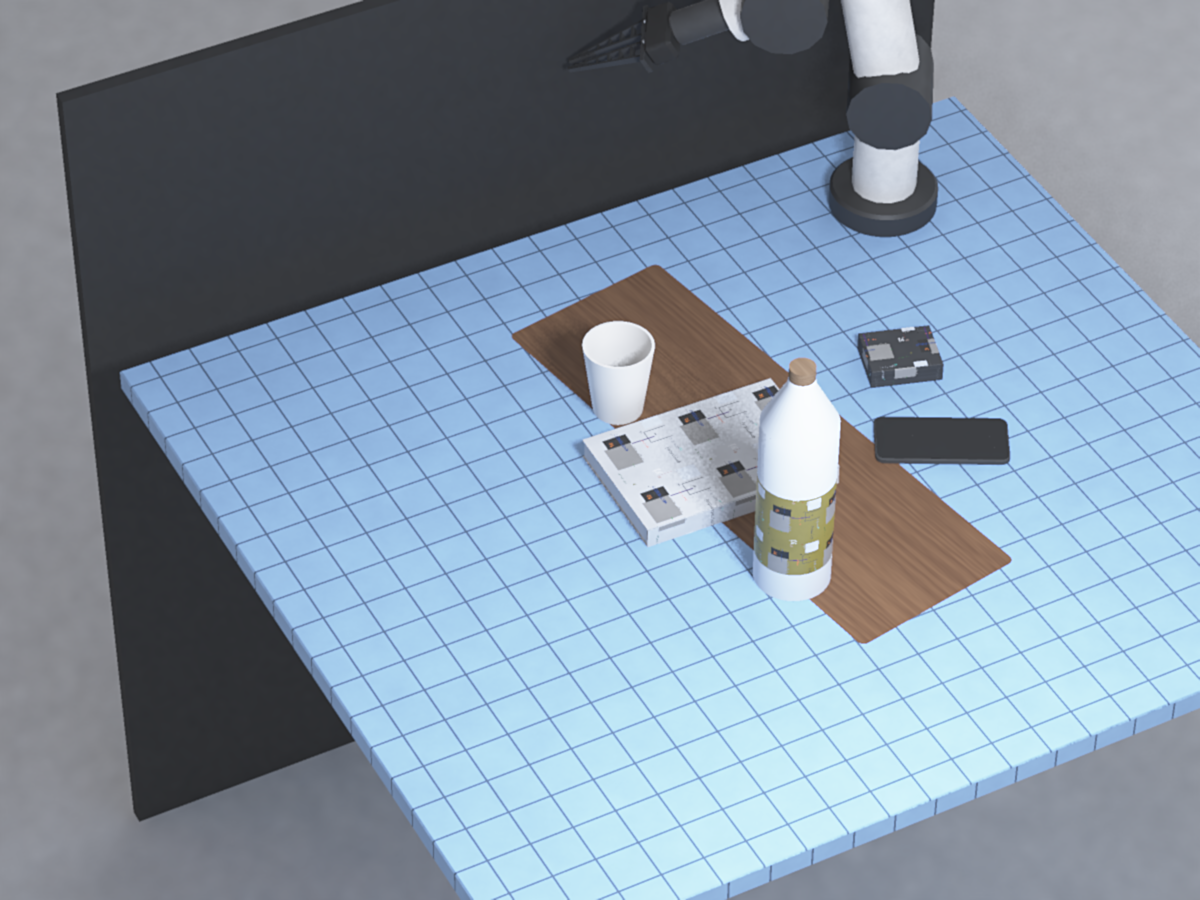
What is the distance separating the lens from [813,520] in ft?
14.386

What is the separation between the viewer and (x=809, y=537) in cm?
440.0

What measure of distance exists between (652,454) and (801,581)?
0.268m

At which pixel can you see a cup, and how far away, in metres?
(618,370), 4.605 metres

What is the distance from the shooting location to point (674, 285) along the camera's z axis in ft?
15.965

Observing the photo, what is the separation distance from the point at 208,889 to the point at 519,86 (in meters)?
1.183

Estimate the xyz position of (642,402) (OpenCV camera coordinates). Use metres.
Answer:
(0.050, -0.056, 4.675)

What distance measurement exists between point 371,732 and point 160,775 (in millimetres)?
1091

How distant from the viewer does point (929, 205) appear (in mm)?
4934

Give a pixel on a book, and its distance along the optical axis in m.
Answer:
(684, 464), 4.589 m

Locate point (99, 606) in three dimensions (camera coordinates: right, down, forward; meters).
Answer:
(-0.713, 0.223, 5.679)

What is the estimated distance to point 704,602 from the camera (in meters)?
4.462

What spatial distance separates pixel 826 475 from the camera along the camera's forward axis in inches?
171.26

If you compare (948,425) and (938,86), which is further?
(938,86)

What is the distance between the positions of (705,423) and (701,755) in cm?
50.3

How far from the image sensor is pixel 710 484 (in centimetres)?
456.5

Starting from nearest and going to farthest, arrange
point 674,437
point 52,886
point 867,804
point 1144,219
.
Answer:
1. point 867,804
2. point 674,437
3. point 52,886
4. point 1144,219

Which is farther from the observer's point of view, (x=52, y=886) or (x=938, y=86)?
(x=938, y=86)

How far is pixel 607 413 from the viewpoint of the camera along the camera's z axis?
4.667 metres
